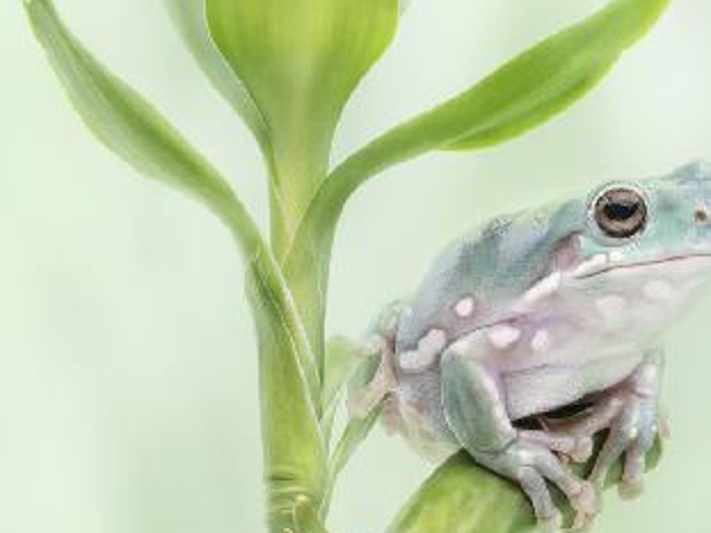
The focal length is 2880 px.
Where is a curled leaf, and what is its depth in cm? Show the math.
Position in the image: (133, 122)
Edges: (26, 1), (257, 248)
Span in pixels = sqrt((257 - 26)^2 + (248 - 1)^2) = 338 px
True span: about 5.3 cm
Depth = focal length * true span / span in pixels = 2880 * 5.3 / 338 = 45.2 cm
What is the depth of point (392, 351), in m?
0.503
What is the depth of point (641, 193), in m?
0.490
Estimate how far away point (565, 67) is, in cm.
45.1
